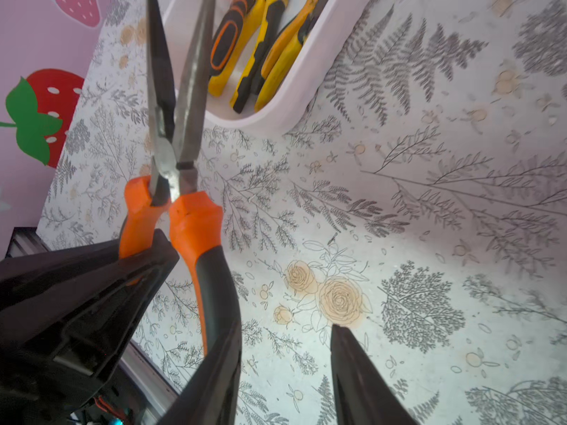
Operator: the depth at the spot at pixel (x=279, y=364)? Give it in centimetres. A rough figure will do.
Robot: about 23 centimetres
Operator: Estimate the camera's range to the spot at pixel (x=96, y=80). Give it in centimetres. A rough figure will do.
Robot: about 38 centimetres
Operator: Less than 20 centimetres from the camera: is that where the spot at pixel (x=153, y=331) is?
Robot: nope
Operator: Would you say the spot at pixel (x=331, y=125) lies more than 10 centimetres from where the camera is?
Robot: yep
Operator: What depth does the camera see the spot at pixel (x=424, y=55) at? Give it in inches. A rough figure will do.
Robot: about 8 inches
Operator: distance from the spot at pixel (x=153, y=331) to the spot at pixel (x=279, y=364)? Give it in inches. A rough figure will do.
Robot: about 7 inches
